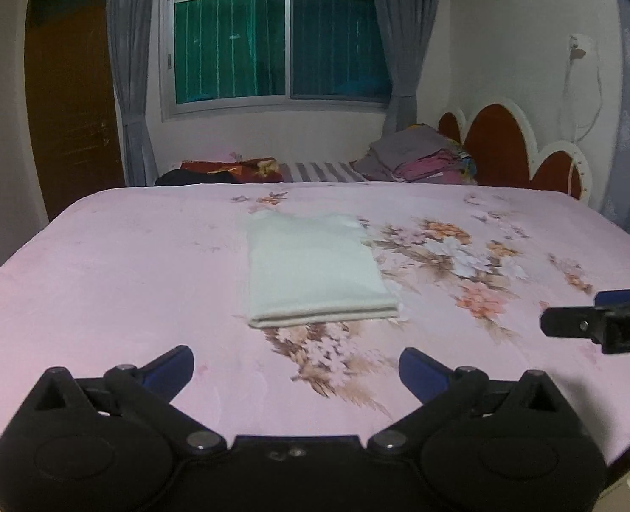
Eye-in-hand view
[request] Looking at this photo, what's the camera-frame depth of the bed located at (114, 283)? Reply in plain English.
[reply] Estimated at 15 inches.
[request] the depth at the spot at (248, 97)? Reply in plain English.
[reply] 75 inches from the camera.
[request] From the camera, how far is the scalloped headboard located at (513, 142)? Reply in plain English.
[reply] It's about 54 inches away.
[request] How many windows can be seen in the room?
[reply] There is one window.
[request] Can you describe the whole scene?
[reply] This is a bedroom where a bed with a pink flowered sheet has a folded, whitish cloth lying on it. Behind it are more piled fabrics, a window with grey curtains, a brown door on the left and a scalloped brown and white headboard on the right. Black gripper parts with blue tips appear in the foreground.
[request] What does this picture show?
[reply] A robot gripper faces a bed with a pink floral cover, on which a pale folded cloth is lying.
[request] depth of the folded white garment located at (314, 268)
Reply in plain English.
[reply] Its depth is about 16 inches.
